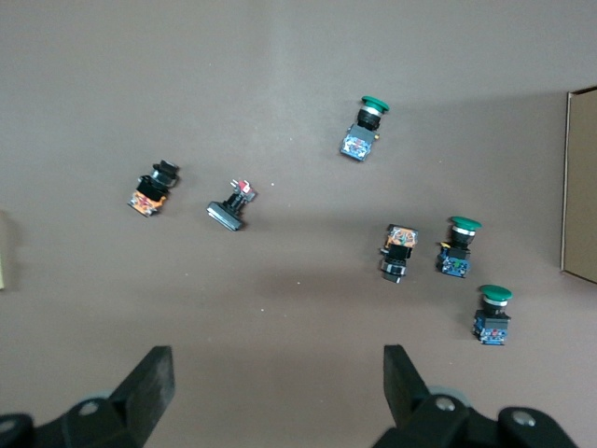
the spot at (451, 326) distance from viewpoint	525 mm
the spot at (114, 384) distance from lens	558 mm
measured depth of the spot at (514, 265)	508 mm
